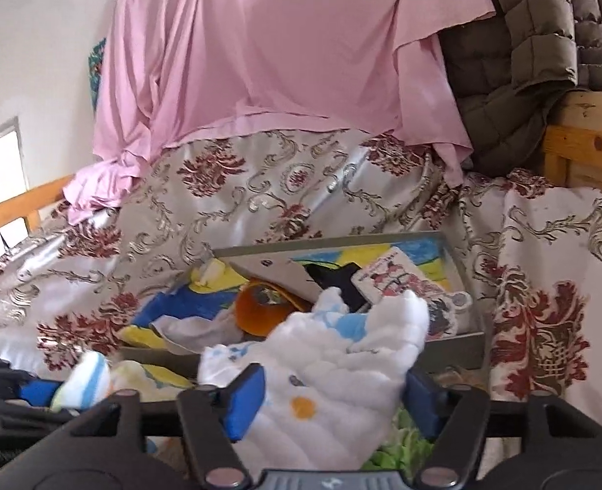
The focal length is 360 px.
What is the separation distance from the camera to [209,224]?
0.60 meters

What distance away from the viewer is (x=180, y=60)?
978 mm

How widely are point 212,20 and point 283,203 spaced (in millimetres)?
754

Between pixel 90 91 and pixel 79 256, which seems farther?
pixel 90 91

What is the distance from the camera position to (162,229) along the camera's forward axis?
608mm

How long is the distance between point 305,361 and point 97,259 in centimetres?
55.7

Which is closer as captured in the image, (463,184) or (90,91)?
(463,184)

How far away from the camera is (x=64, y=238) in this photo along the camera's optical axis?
566mm

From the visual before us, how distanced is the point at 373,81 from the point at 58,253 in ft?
2.84

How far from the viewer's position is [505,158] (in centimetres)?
61.1

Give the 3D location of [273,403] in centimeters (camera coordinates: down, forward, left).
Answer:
(5.7, 12.4, 1.1)

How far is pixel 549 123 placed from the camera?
0.54 m

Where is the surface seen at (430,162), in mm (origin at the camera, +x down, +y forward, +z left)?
(-160, 645, -240)

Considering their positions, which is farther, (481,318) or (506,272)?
(506,272)

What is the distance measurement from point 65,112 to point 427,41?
1316 mm

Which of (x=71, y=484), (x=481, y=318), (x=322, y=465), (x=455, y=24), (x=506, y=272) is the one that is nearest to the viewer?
(x=71, y=484)

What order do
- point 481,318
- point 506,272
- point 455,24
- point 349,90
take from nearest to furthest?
point 481,318
point 506,272
point 455,24
point 349,90

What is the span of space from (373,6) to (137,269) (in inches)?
36.37

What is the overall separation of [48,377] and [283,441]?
0.34 m

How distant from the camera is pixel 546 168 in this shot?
21.83 inches

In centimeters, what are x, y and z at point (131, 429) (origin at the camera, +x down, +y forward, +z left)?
(3.9, 6.7, 3.9)

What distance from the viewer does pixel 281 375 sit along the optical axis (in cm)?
13.4

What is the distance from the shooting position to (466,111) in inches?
25.36
